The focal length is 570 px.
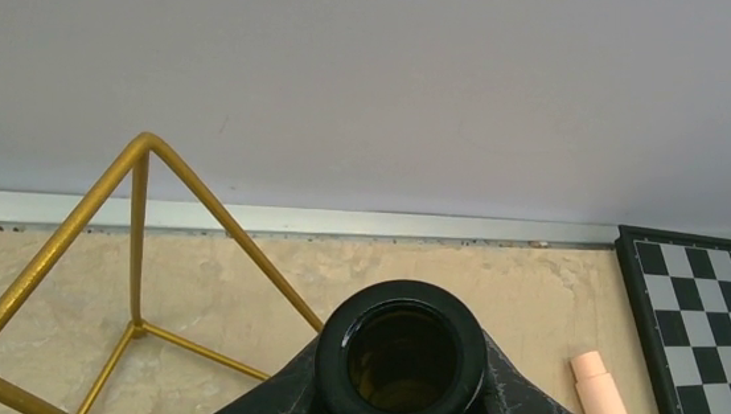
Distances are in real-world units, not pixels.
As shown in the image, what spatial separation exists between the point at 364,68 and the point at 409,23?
4.1 centimetres

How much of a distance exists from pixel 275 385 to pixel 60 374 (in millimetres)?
291

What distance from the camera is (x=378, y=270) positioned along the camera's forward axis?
1.448 feet

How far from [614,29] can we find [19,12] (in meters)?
0.309

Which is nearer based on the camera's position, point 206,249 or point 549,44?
point 549,44

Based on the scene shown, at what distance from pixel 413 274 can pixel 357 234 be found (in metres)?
0.054

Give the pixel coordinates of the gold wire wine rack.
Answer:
(139, 246)

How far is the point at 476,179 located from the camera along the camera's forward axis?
1.522ft

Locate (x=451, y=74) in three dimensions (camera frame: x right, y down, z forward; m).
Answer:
(0.054, -0.081, 0.353)

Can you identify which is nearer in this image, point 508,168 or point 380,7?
point 380,7

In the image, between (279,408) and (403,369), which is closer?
(279,408)

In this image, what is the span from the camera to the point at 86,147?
37.5 centimetres

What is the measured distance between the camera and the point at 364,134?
0.396 metres

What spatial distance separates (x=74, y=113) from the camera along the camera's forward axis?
348mm

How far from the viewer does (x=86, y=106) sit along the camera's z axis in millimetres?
345

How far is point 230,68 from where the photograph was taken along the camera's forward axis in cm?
33.0

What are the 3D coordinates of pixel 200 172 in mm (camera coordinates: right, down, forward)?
(-112, -23, 411)

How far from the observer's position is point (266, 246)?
0.420m
